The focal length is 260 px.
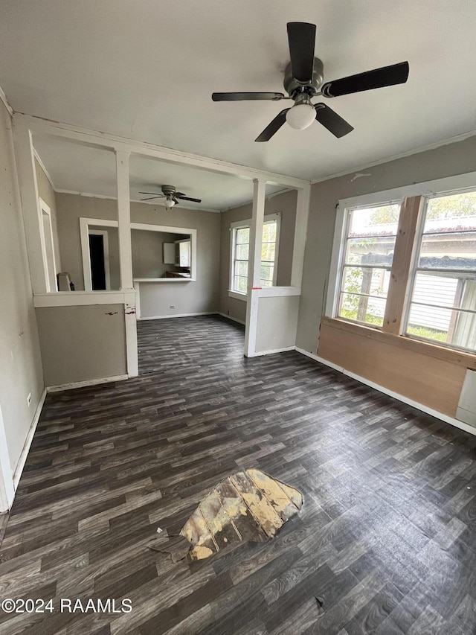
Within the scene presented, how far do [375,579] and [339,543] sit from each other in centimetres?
20

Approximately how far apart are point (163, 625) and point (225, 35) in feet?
9.40

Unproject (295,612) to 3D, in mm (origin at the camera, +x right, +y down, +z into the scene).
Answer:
(257, 1314, 1154)

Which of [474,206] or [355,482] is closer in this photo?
[355,482]

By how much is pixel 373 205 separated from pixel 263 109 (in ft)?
6.19

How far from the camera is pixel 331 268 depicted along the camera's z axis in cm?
374

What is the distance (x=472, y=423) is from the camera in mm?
2453

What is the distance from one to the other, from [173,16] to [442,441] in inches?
140

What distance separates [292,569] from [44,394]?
2.78 metres

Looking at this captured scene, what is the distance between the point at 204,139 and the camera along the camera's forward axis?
267 cm

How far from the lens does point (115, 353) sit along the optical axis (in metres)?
3.12

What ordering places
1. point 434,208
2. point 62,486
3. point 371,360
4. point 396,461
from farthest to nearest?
point 371,360 > point 434,208 > point 396,461 > point 62,486

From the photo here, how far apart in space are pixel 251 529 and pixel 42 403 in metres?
2.34

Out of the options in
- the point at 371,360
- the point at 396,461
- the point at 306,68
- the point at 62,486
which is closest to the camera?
the point at 306,68

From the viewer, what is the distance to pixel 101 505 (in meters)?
1.59

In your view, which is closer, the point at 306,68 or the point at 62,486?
the point at 306,68

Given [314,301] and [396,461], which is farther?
[314,301]

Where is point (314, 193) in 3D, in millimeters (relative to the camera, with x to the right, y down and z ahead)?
(1172, -1880, 3941)

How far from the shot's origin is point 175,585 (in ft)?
4.02

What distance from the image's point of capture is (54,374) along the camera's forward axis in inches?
112

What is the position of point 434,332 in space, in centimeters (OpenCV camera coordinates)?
(208, 16, 273)

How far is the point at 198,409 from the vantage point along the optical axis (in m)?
2.63

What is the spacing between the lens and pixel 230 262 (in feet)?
20.6
